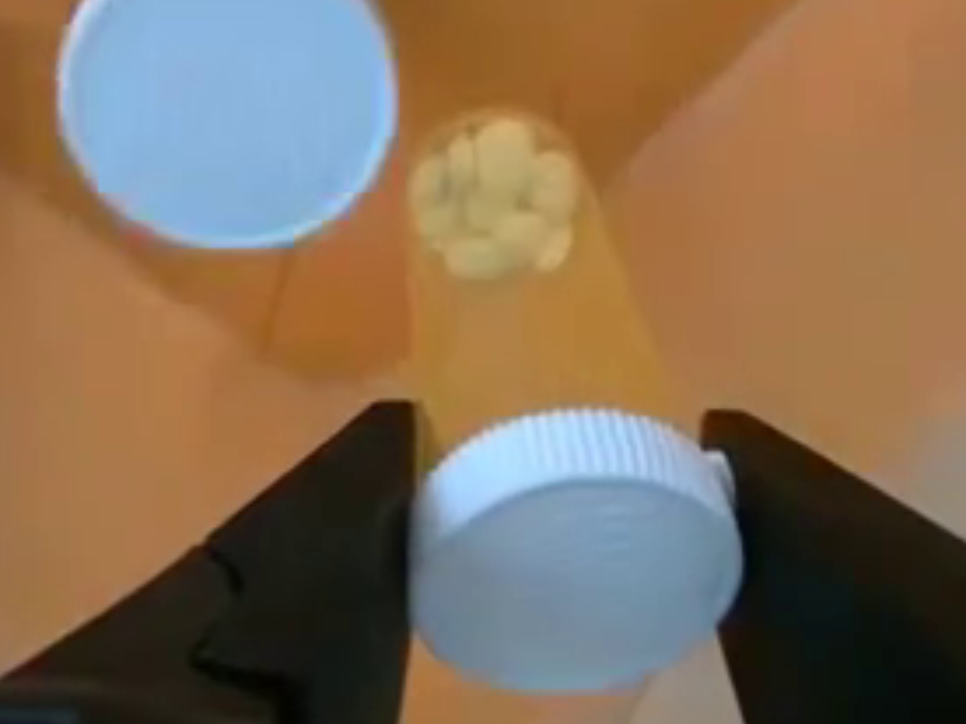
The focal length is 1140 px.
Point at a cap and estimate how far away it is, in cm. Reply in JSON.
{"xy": [575, 561], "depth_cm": 8.6}
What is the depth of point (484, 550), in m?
0.085
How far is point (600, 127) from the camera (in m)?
0.162
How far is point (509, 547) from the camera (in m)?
0.085
